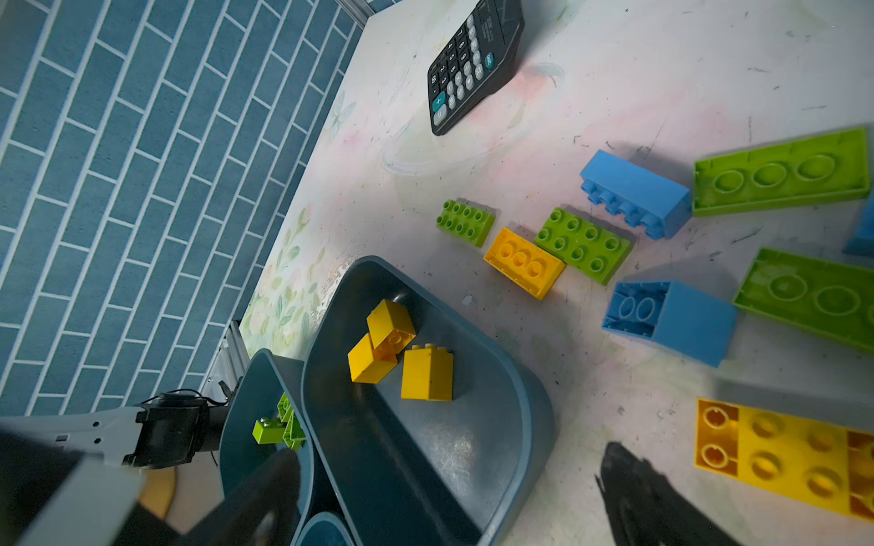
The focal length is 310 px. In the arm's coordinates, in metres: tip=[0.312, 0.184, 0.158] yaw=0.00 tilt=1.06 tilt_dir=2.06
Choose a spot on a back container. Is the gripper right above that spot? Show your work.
Back container: at (534, 415)
Where the gripper would land: (585, 443)
Gap right in the picture: about -0.006 m
Gap up in the picture: about 0.014 m
Picture right, in the arm's axes = (cos(yaw), sin(yaw)) = (cos(0.00), sin(0.00)) = (1.000, 0.000)
Picture up, in the arm's axes = (-sin(yaw), cos(yaw)) = (0.000, 1.000)
Move = gap right * picture right + gap up * picture up = -0.006 * (1.000, 0.000) + 0.014 * (0.000, 1.000) = (-0.006, 0.014) m
Goal = tip + move = (0.312, 0.184) + (-0.006, 0.014) = (0.306, 0.198) m
Length of the move = sqrt((-0.006)^2 + 0.014^2) = 0.015 m
Lined up (within 0.02 m)? 0.015 < 0.02, so yes
